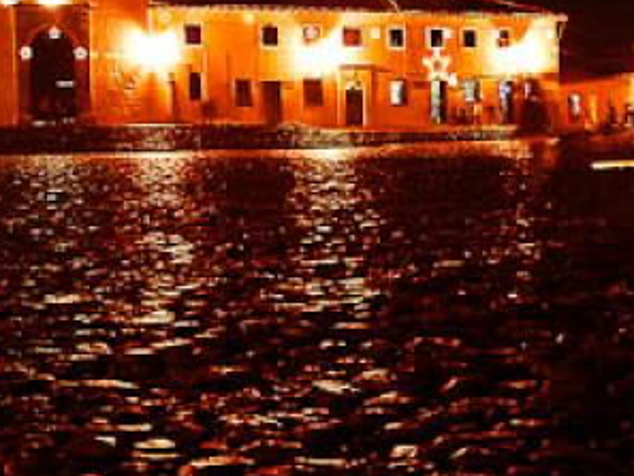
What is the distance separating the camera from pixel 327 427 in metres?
5.23

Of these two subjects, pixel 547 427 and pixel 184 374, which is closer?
pixel 547 427

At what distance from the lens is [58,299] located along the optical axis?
28.2ft

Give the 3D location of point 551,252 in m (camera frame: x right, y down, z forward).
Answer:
(1.80, 0.11, 11.04)

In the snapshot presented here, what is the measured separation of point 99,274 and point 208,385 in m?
4.15

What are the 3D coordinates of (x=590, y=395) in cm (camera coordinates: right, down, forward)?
(108, 63, 579)

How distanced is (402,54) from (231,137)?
1779 cm

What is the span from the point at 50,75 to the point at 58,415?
46835 millimetres

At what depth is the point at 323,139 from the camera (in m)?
45.1

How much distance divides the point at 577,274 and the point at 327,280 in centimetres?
170

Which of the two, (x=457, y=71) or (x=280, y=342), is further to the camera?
(x=457, y=71)

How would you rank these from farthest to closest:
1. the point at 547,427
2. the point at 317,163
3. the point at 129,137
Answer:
the point at 129,137, the point at 317,163, the point at 547,427

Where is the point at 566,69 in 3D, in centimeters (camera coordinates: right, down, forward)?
(1336, -911, 7622)

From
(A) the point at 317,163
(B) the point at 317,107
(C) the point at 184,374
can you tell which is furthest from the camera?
(B) the point at 317,107

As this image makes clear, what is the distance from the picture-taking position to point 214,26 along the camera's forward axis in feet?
179

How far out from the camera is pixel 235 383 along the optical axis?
601 cm

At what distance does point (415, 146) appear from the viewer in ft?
137

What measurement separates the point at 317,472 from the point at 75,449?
35.6 inches

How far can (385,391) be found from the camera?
5.84m

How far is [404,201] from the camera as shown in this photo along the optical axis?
1702 cm

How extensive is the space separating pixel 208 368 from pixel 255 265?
400 centimetres

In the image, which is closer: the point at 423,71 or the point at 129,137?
the point at 129,137

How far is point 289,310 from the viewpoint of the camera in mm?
8040
